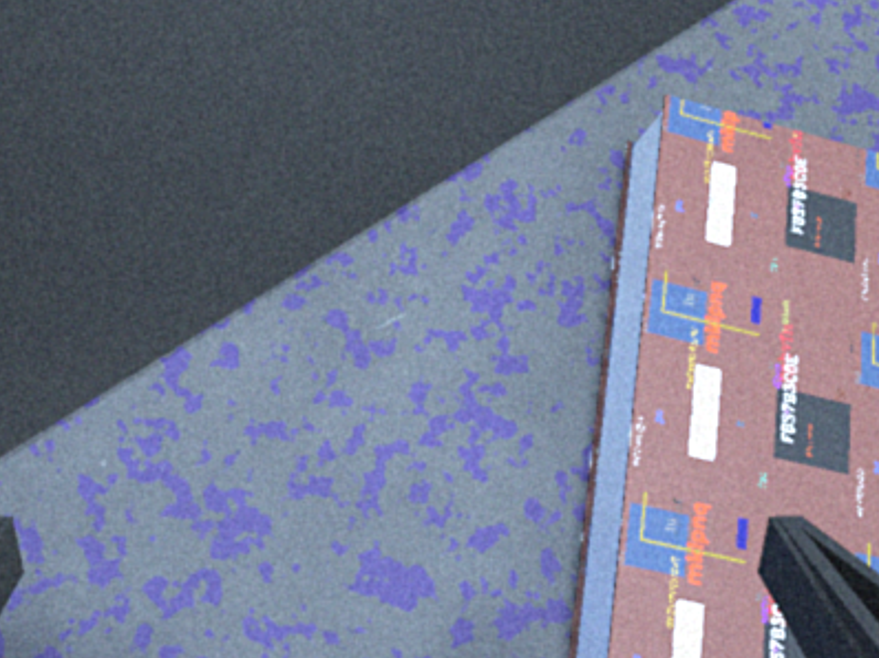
Report fingertip-to-book at column 829, row 407 range. Measure in mm. approx. 167mm
What is the two-direction offset between the gripper axis and pixel column 663, row 566? Measure in mm. 67mm right; 62mm down
How far do I shift left or right to line up with pixel column 440, row 429? Measure in mm. 14mm right
